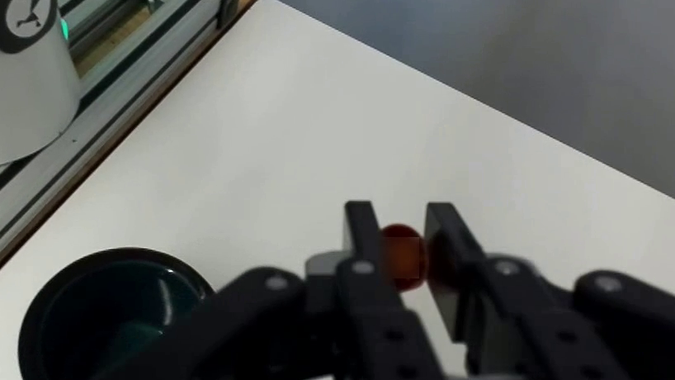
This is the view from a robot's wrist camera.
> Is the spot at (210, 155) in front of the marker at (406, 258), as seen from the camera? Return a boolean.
False
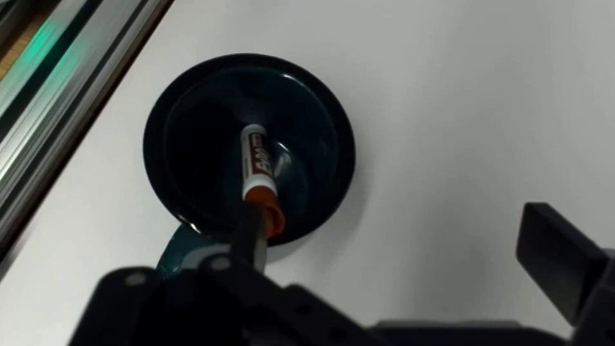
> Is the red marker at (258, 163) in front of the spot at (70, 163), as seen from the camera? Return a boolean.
True
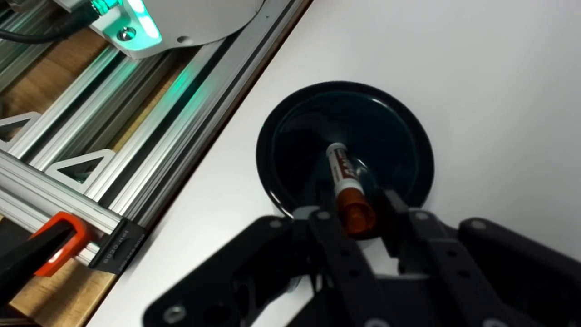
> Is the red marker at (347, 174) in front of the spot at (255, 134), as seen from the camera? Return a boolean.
True
